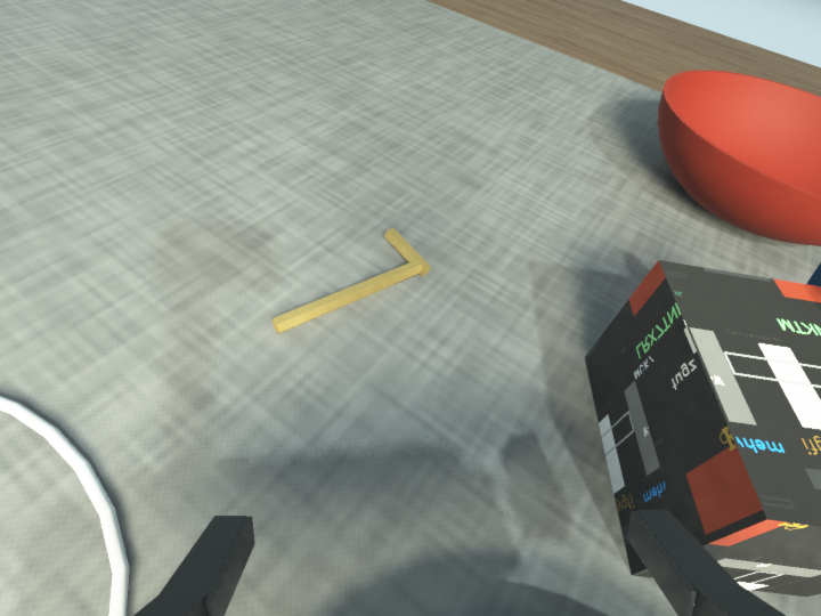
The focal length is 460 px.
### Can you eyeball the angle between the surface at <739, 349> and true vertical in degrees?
90

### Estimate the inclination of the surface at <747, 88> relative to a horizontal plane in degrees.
75

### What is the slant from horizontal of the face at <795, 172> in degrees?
36

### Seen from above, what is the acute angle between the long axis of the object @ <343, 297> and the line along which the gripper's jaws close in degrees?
35

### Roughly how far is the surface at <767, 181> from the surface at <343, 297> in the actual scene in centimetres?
23.7

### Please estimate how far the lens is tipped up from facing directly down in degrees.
42

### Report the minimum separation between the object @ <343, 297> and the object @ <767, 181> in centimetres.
18.0

